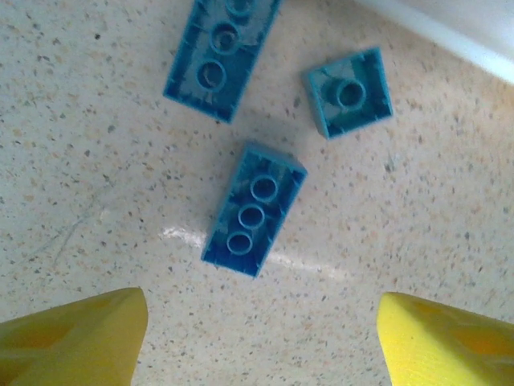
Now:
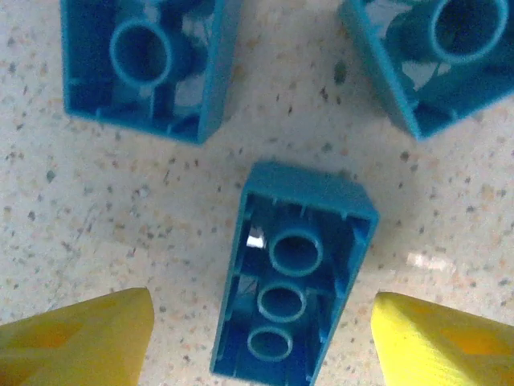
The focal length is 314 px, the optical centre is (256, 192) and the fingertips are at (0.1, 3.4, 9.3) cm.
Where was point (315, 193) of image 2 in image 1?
[278, 157]
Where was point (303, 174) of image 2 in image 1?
[271, 149]
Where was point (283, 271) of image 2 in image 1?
[255, 197]
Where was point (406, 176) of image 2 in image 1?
[322, 162]
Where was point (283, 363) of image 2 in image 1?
[244, 257]
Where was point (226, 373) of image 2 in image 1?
[210, 261]
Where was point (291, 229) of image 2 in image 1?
[264, 175]
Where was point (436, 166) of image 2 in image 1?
[336, 158]
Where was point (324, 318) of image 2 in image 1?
[270, 232]
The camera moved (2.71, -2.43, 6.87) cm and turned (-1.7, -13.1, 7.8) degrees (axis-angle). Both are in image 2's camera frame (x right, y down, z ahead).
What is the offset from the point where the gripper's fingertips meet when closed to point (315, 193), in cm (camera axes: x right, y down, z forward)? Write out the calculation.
Same point in image 1: (278, 157)
Lens distortion: small
Without the rotation = (278, 157) rotated by (1.7, 13.1, -7.8) degrees = (347, 138)
Disparity in y = 138 - 193 = -55 px
Pixels from centre = 138 - 192 = -54 px
Depth = (focal length * move down - pixels from centre * move ahead) / disparity = (314 * (-2.43) - (-54) * 6.87) / (-55) = (-763.02 - (-370.98)) / (-55) = -392.04 / (-55) = 7.1 cm
Right of the camera = (x - centre x) * depth / focal length = (315 - 256) * 7.1 / 314 = 1.3 cm
Down from the camera = (y - centre y) * depth / focal length = (193 - 192) * 7.1 / 314 = 0.0 cm
From the fingertips = (right, down, depth) - fingertips = (1.3, 0.0, 7.1) - (0.1, 3.4, 9.3) = (1.2, -3.4, -2.2) cm
Between the fingers? no
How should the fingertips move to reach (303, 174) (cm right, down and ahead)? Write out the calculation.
Same point in image 1: (271, 149)
Lens distortion: small
Without the rotation = (271, 149) rotated by (1.7, 13.1, -7.8) degrees = (338, 131)
Disparity in y = 131 - 174 = -43 px
Pixels from centre = 131 - 192 = -61 px
Depth = (focal length * move down - pixels from centre * move ahead) / disparity = (314 * (-2.43) - (-61) * 6.87) / (-43) = (-763.02 - (-419.07)) / (-43) = -343.95 / (-43) = 8.0 cm
Right of the camera = (x - centre x) * depth / focal length = (303 - 256) * 8.0 / 314 = 1.2 cm
Down from the camera = (y - centre y) * depth / focal length = (174 - 192) * 8.0 / 314 = -0.5 cm
From the fingertips = (right, down, depth) - fingertips = (1.2, -0.5, 8.0) - (0.1, 3.4, 9.3) = (1.1, -3.9, -1.3) cm
Between the fingers? no
